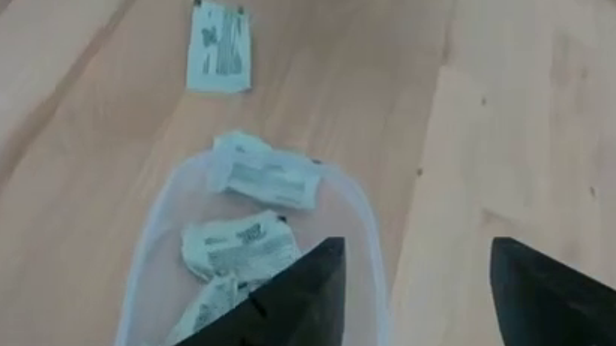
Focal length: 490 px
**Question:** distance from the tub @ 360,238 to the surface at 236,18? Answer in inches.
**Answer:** The distance separating the tub @ 360,238 and the surface at 236,18 is roughly 6.0 inches.

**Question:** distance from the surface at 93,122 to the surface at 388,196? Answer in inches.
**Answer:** The distance separating the surface at 93,122 and the surface at 388,196 is roughly 6.2 inches.

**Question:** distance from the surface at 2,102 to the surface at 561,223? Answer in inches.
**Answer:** The distance separating the surface at 2,102 and the surface at 561,223 is roughly 12.6 inches.

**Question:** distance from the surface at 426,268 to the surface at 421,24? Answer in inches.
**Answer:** The distance separating the surface at 426,268 and the surface at 421,24 is roughly 7.1 inches.

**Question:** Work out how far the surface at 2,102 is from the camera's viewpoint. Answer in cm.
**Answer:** The surface at 2,102 has a depth from the camera of 24.2 centimeters.

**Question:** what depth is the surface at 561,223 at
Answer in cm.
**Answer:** The surface at 561,223 is at a depth of 30.2 centimeters.

